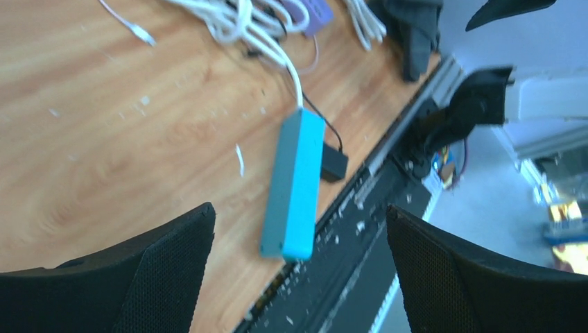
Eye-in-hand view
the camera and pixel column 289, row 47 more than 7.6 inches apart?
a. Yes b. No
a
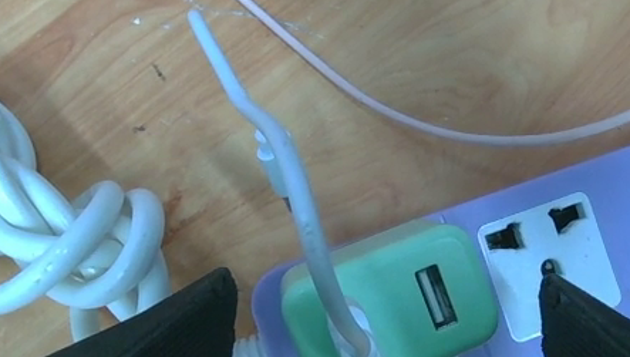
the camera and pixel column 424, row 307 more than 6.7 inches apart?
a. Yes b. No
b
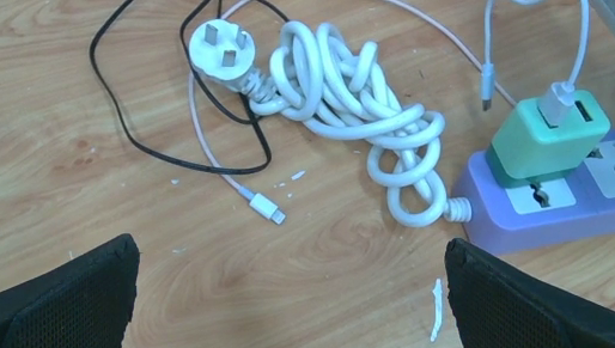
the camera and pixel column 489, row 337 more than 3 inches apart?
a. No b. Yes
b
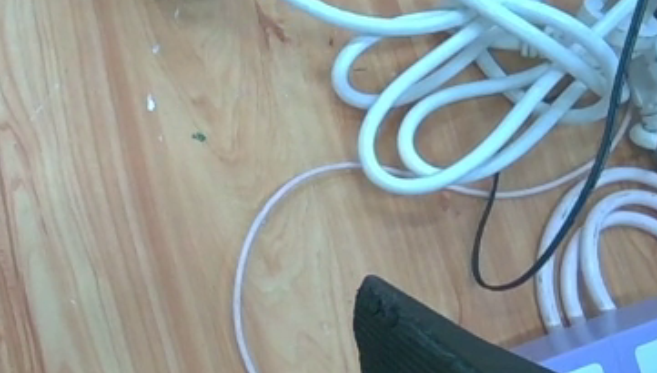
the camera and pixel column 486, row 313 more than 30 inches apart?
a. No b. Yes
a
